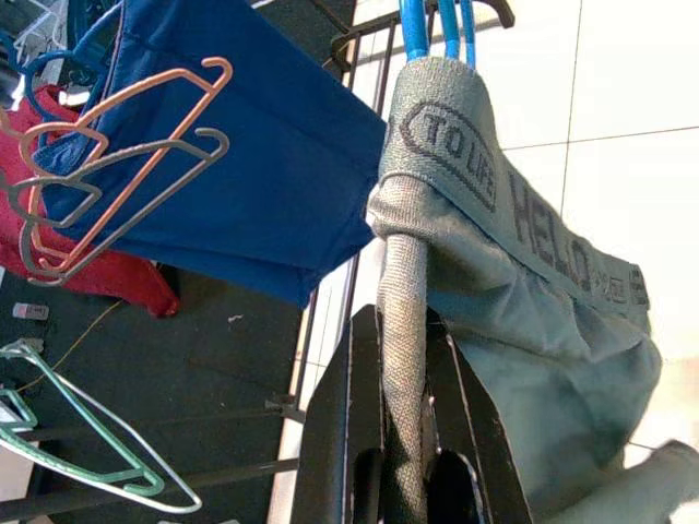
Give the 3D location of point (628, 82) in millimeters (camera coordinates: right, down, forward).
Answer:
(520, -331, 845)

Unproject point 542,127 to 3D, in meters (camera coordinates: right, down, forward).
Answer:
(0.398, -0.275, 0.941)

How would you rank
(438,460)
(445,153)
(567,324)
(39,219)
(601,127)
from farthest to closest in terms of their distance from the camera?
(601,127) > (39,219) > (567,324) > (445,153) > (438,460)

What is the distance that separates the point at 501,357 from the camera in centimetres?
13.0

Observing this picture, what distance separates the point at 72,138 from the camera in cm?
37.5

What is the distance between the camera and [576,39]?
0.928 meters

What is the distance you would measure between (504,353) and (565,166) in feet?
2.869

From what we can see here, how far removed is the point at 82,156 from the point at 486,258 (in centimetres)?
38.1

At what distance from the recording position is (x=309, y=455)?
0.066 meters

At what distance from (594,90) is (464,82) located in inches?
37.08

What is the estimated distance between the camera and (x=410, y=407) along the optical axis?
0.073 m

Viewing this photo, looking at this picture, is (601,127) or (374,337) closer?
(374,337)

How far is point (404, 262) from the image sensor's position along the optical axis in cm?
8.7

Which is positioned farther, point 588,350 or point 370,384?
point 588,350

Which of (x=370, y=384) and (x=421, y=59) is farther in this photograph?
(x=421, y=59)

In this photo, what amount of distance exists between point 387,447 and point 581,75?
103.5cm

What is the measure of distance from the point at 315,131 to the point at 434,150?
43.3 cm

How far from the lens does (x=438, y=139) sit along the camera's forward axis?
10.0 centimetres

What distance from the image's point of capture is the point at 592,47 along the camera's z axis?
90.5 cm

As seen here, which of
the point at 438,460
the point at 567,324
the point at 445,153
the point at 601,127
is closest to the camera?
the point at 438,460

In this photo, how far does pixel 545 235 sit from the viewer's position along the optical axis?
0.511 feet

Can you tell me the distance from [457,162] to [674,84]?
0.927 meters

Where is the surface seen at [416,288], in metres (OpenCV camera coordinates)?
(0.012, 0.006, 0.084)
